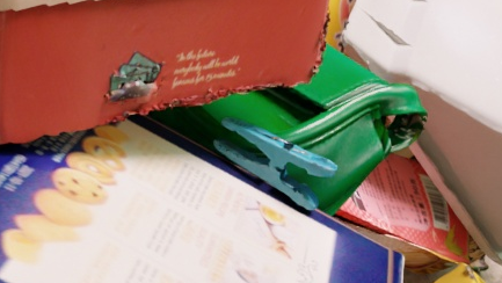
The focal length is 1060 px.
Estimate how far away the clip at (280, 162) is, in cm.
46.6
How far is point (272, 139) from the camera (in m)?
0.514
